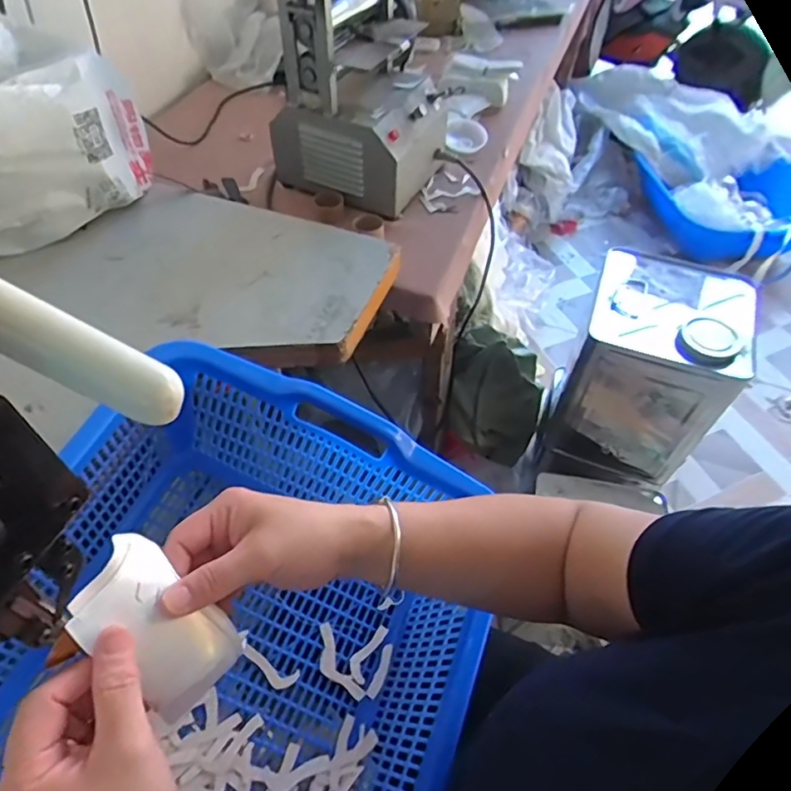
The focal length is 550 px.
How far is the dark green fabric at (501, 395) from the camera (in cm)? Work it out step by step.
Endpoints: (495, 329), (495, 463)
Actual span ~ 28.1 cm
Apparent span = 463 - 329 = 134 px
Distance = focal length * actual span / apparent span = 550 * 28.1 / 134 = 115.3 cm
